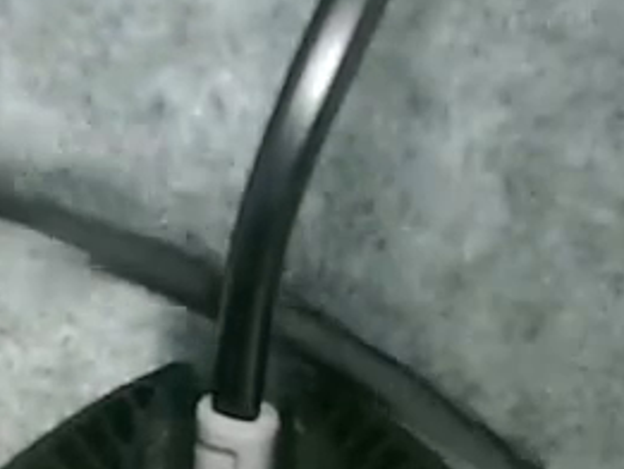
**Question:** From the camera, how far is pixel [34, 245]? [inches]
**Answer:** Roughly 4.5 in.

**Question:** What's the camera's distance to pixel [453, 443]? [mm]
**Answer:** Roughly 120 mm.

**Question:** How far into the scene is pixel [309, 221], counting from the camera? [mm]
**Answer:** It's 113 mm away.

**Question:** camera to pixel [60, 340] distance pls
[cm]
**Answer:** That's 11.7 cm.

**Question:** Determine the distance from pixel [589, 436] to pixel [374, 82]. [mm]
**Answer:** Around 48 mm.

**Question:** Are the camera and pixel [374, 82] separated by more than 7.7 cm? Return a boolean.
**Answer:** true

